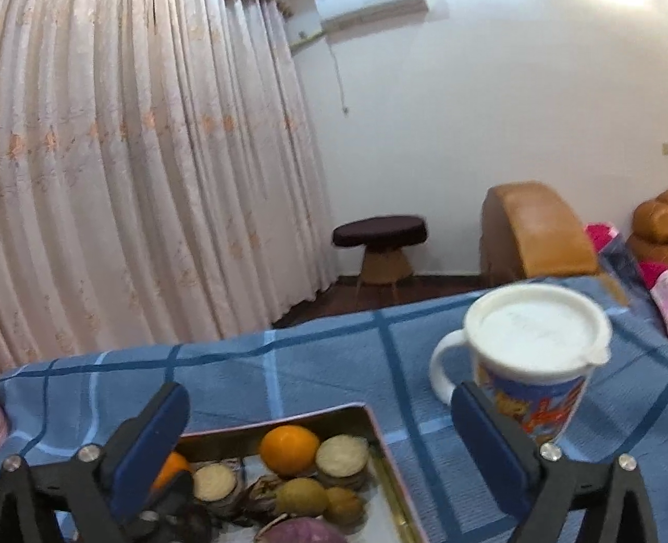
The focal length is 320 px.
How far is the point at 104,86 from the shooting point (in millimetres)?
913

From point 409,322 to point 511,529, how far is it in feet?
0.645

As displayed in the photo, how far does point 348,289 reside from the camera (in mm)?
2496

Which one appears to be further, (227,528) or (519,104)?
(519,104)

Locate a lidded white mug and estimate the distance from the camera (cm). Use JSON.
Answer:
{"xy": [533, 355], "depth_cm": 14.5}

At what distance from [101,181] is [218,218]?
0.660 metres

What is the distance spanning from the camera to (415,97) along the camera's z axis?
6.676ft

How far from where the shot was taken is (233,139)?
5.427 feet

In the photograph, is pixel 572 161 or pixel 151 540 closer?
pixel 151 540

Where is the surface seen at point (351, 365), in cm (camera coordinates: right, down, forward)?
(1.5, 7.9, 26.1)

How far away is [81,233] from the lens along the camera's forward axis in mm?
937

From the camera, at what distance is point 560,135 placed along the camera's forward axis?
1.671m

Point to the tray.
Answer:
[403,511]

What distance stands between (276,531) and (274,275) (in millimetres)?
1943

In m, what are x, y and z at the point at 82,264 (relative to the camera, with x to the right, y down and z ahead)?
(-0.940, -0.046, 0.929)

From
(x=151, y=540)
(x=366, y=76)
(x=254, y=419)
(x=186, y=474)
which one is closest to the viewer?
(x=151, y=540)

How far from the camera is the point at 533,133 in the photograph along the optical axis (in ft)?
5.786

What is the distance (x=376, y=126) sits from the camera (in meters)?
2.239

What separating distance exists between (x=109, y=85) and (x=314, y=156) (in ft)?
5.526
